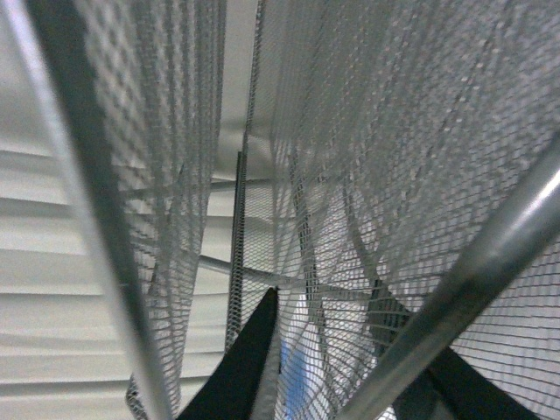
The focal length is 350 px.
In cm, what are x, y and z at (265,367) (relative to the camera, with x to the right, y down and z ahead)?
(-0.3, 3.0, 6.8)

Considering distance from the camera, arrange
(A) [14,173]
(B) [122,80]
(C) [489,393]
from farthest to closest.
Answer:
(A) [14,173], (B) [122,80], (C) [489,393]

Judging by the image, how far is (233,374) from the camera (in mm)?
65

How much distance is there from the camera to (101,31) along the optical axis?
0.275ft

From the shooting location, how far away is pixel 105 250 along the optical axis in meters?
0.08

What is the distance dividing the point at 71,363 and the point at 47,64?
0.70m

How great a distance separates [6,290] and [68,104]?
552 mm

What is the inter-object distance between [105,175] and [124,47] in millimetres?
42

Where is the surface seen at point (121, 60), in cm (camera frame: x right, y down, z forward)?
(-4.3, -4.2, 9.4)

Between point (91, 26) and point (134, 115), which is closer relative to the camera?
point (91, 26)

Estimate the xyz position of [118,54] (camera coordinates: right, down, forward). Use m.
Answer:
(-0.043, -0.043, 0.092)

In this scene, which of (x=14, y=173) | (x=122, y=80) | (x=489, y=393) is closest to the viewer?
(x=489, y=393)

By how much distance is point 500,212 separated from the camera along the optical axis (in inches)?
2.49

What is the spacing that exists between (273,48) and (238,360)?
1.021 feet

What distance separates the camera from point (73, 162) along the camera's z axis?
0.230 feet

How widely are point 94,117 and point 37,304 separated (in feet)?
1.83

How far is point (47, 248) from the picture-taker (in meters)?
0.44

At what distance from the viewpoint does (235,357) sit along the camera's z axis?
69 mm

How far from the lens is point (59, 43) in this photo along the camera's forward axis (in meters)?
0.07

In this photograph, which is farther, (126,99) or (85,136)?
(126,99)

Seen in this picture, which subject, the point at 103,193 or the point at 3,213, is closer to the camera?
the point at 103,193

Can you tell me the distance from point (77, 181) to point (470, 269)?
0.261 ft
